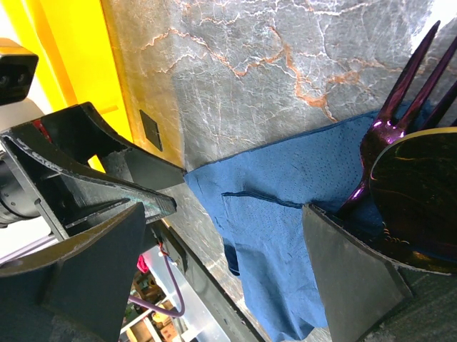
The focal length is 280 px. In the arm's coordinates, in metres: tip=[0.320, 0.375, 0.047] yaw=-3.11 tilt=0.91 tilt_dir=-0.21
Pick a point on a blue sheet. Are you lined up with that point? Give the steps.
Blue sheet: at (253, 192)
Spot straight below the gripper: (267, 184)
Error right in the image ≈ -0.011 m
Error up in the image ≈ -0.016 m
Image right, in the arm's axes = (cos(yaw), sin(yaw)) = (cos(-3.11), sin(-3.11)) = (-1.000, -0.032)
Image up, in the arm's axes = (-sin(yaw), cos(yaw)) = (0.032, -1.000)
Move = error right × image right + error up × image up = -0.011 × (-1.000, -0.032) + (-0.016) × (0.032, -1.000) = (0.010, 0.016) m
New position = tip + move = (0.320, 0.375) + (0.010, 0.016) = (0.330, 0.391) m
Length of the move = √(0.010² + 0.016²) = 0.019 m
Lined up (within 0.02 m)? 0.019 < 0.02, so yes
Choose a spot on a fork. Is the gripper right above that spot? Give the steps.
Fork: at (384, 131)
Spot straight below the gripper: (267, 184)
Error right in the image ≈ 0.051 m
Error up in the image ≈ 0.060 m
Image right, in the arm's axes = (cos(yaw), sin(yaw)) = (cos(-3.11), sin(-3.11)) = (-1.000, -0.032)
Image up, in the arm's axes = (-sin(yaw), cos(yaw)) = (0.032, -1.000)
Move = error right × image right + error up × image up = 0.051 × (-1.000, -0.032) + 0.060 × (0.032, -1.000) = (-0.049, -0.062) m
New position = tip + move = (0.320, 0.375) + (-0.049, -0.062) = (0.271, 0.313) m
Length of the move = √((-0.049)² + (-0.062)²) = 0.079 m
Lined up (within 0.02 m)? 0.079 ≥ 0.02, so no
